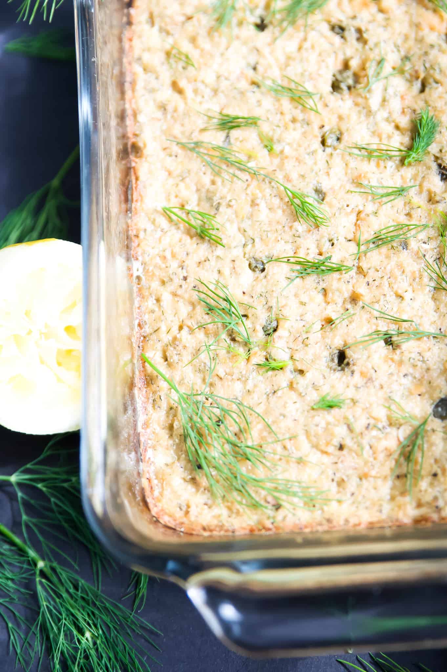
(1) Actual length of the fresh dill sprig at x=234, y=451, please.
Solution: 2.8 inches, roughly.
